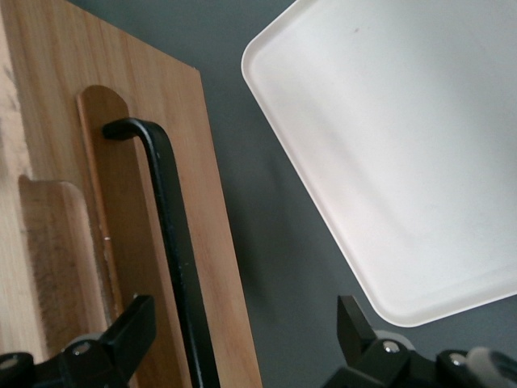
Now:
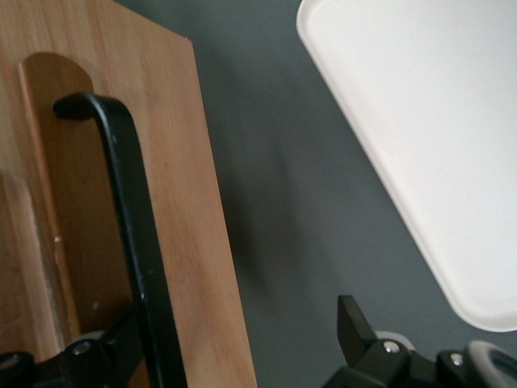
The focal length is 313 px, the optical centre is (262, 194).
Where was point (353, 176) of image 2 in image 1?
[291, 197]
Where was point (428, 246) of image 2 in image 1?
[353, 256]
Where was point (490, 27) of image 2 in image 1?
[388, 78]
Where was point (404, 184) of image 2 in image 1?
[331, 204]
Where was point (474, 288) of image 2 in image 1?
[390, 290]
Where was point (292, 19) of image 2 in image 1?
[237, 65]
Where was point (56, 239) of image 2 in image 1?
moved
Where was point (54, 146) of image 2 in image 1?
moved
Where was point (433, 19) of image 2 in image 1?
[346, 70]
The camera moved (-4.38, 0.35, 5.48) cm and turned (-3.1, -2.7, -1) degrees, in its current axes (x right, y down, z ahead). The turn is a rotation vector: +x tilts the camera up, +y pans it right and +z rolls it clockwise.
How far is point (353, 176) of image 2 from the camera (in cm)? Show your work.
In image 1: (291, 197)
Lens distortion: small
Corrected for the turn = (291, 197) rotated by (3.1, 2.7, 1) degrees = (306, 181)
Disparity in x = 306 - 353 = -47 px
Pixels from centre = 306 - 262 = 44 px
Depth = (focal length * move right - pixels from centre * move ahead) / disparity = (313 * (-4.38) - 44 * 5.48) / (-47) = (-1370.94 - 241.12) / (-47) = -1612.06 / (-47) = 34.3 cm
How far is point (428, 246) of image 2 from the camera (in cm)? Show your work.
In image 1: (353, 256)
Lens distortion: small
Corrected for the turn = (353, 256) rotated by (3.1, 2.7, 1) degrees = (367, 241)
Disparity in x = 367 - 428 = -61 px
Pixels from centre = 367 - 262 = 105 px
Depth = (focal length * move right - pixels from centre * move ahead) / disparity = (313 * (-4.38) - 105 * 5.48) / (-61) = (-1370.94 - 575.4) / (-61) = -1946.34 / (-61) = 31.9 cm
